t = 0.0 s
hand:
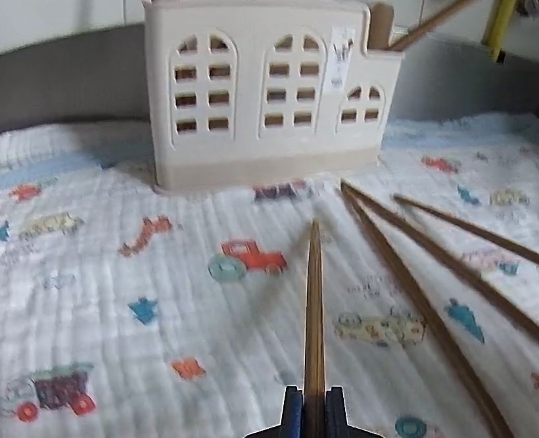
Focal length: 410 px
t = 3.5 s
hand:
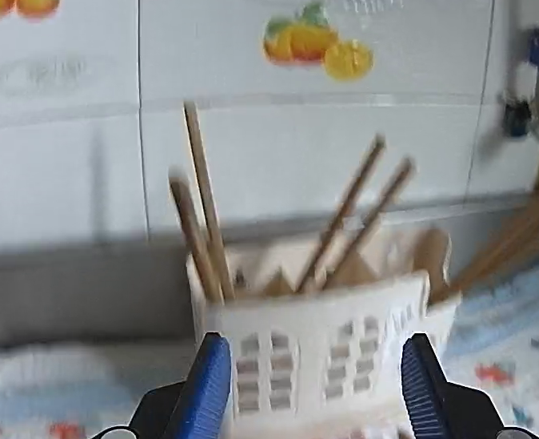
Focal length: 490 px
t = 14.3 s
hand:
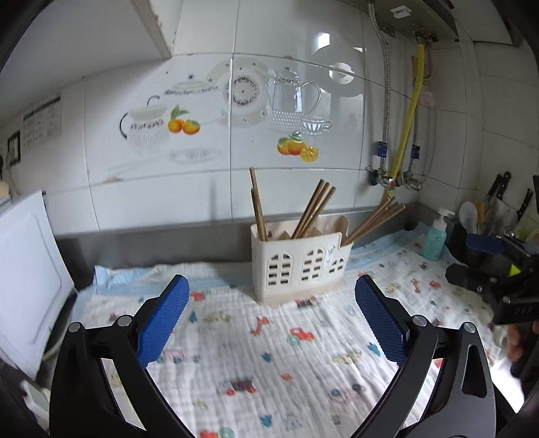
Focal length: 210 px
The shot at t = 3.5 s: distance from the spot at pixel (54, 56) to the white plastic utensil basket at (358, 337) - 29.9cm
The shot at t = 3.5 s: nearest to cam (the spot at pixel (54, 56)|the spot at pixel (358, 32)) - the spot at pixel (54, 56)
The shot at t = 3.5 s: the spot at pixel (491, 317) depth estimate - 49.1cm
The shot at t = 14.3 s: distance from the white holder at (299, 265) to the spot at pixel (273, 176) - 20.3cm
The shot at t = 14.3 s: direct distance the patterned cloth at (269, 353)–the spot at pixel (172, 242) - 29.6cm
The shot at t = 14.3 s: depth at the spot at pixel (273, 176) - 44.7cm
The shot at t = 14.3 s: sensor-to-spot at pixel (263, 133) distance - 40.4cm
